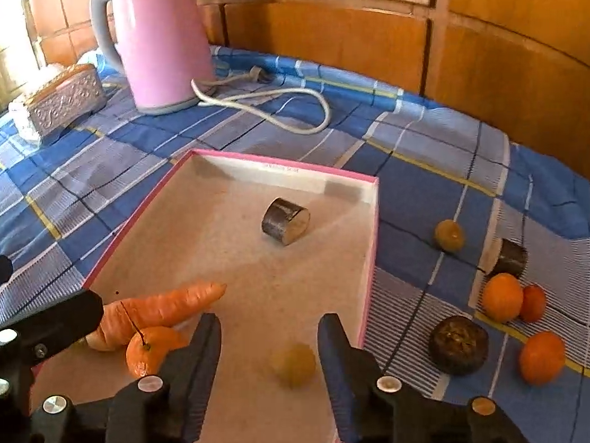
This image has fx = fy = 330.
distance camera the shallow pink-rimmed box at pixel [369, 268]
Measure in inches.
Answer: 8.3 inches.
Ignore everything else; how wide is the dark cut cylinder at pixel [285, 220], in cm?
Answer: 3.7 centimeters.
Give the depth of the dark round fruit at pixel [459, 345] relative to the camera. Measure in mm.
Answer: 175 millimeters.
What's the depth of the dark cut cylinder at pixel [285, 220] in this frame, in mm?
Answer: 245 millimeters.
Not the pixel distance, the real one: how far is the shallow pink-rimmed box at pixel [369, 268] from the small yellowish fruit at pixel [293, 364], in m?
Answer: 0.082 meters.
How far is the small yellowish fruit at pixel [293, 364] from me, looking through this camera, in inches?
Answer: 6.9 inches.
